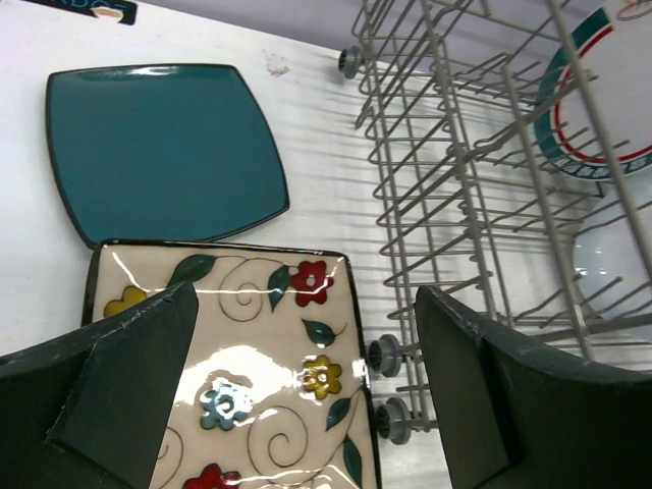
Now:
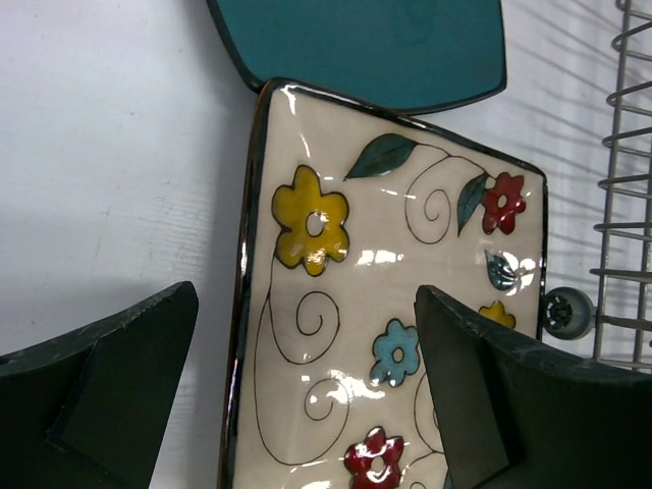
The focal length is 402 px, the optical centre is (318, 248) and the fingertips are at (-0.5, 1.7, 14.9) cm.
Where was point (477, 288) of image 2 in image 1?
[299, 348]
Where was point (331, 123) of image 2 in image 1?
[147, 257]
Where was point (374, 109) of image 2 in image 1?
[178, 243]
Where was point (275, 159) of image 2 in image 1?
[106, 286]
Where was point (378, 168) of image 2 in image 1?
[190, 278]
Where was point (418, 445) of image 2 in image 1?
[255, 478]
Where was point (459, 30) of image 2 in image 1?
[247, 180]
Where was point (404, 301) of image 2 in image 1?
[227, 363]
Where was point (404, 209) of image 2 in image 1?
[218, 300]
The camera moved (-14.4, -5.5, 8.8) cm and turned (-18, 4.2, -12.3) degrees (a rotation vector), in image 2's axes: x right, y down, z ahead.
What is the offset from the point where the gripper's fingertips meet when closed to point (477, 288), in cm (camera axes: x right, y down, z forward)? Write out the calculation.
Same point in image 1: (299, 348)
Lens distortion: small
Corrected for the turn = (299, 348) rotated by (18, -4.2, 12.3) degrees = (263, 211)
Shift in x = 263 - 477 = -214 px
Pixels from centre = 263 - 318 = -55 px
Depth = (focal length * move right - pixels from centre * move ahead) / shift = (402 * (-14.4) - (-55) * 8.8) / (-214) = (-5788.8 - (-484)) / (-214) = -5304.8 / (-214) = 24.8 cm
Right of the camera = (x - centre x) * depth / focal length = (477 - 318) * 24.8 / 402 = 9.8 cm
Down from the camera = (y - centre y) * depth / focal length = (288 - 248) * 24.8 / 402 = 2.5 cm
Offset = (right, down, depth) - fingertips = (9.8, 2.5, 24.8) - (-0.5, 1.7, 14.9) = (10.3, 0.8, 9.9) cm
If I closed now, would that point be between the fingertips? no
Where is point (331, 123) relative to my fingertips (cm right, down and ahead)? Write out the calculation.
Same point in image 1: (147, 257)
Lens distortion: small
Corrected for the turn = (147, 257) rotated by (18, -4.2, 12.3) degrees = (116, 81)
Shift in x = 116 - 331 = -215 px
Pixels from centre = 116 - 318 = -202 px
Depth = (focal length * move right - pixels from centre * move ahead) / shift = (402 * (-14.4) - (-202) * 8.8) / (-215) = (-5788.8 - (-1777.6)) / (-215) = -4011.2 / (-215) = 18.7 cm
Right of the camera = (x - centre x) * depth / focal length = (331 - 318) * 18.7 / 402 = 0.6 cm
Down from the camera = (y - centre y) * depth / focal length = (123 - 248) * 18.7 / 402 = -5.8 cm
Offset = (right, down, depth) - fingertips = (0.6, -5.8, 18.7) - (-0.5, 1.7, 14.9) = (1.1, -7.5, 3.8) cm
If I closed now, would that point be between the fingertips? no
